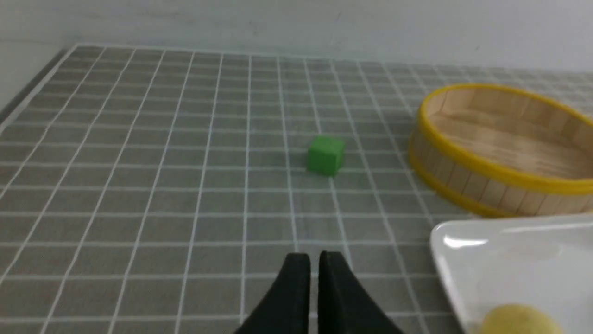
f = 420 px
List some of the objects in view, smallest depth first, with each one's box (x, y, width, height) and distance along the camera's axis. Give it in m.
- white tray: [430, 214, 163, 120]; 0.389 m
- green cube: [308, 136, 37, 40]; 0.465 m
- yellow round basket: [409, 84, 184, 133]; 0.508 m

